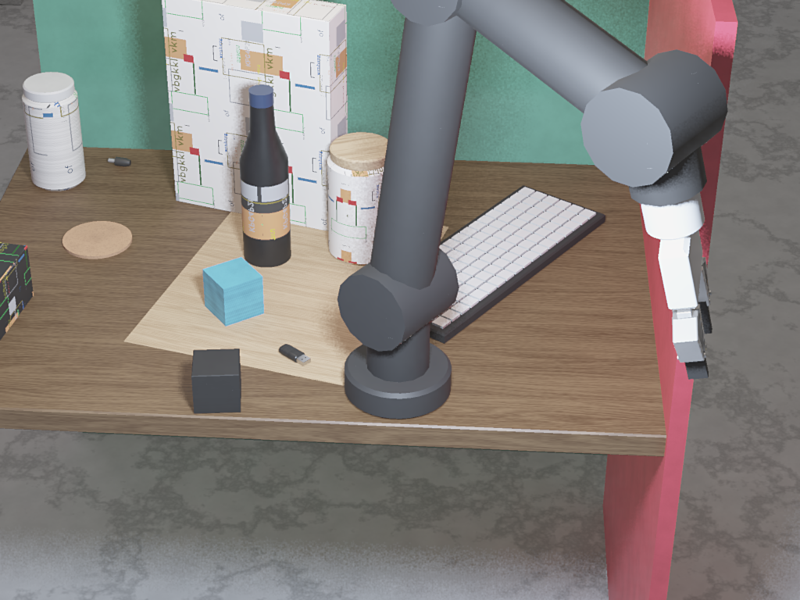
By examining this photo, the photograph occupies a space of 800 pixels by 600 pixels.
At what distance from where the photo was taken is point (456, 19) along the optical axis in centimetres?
163.3

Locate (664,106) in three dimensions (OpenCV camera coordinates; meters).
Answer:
(0.224, -0.164, 1.462)

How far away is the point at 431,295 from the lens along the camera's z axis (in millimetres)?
1847

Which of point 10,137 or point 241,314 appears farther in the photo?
point 10,137

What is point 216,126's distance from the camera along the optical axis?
2214 mm

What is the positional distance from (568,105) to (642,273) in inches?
17.05

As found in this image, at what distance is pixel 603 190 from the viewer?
2.335m

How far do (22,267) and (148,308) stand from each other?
0.156m

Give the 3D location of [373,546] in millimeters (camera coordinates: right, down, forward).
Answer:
(-40, 378, 2650)

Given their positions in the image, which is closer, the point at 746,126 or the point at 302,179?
the point at 302,179

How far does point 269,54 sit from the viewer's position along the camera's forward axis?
212.9 cm

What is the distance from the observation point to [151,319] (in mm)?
2059

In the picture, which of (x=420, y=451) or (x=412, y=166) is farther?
(x=420, y=451)

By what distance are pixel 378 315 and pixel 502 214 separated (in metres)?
0.461

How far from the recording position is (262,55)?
7.002 ft

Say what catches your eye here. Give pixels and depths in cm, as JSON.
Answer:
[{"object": "plug", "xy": [294, 354], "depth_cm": 198.5}, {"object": "keyboard", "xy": [508, 251], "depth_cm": 216.4}]

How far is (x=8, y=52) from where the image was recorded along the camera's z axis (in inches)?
163.00

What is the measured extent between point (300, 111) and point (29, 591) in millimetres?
888
